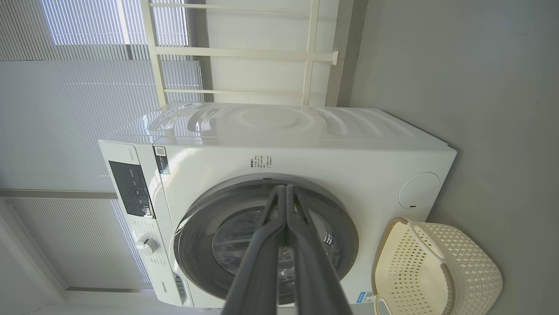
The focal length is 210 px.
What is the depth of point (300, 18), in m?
1.07
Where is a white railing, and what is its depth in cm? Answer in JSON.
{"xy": [309, 56], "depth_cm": 111.3}
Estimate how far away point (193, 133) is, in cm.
47.2
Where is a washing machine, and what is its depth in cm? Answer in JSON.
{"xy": [201, 158], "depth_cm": 44.3}
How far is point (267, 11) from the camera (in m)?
1.03
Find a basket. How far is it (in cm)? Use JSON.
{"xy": [460, 285], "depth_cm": 33.2}
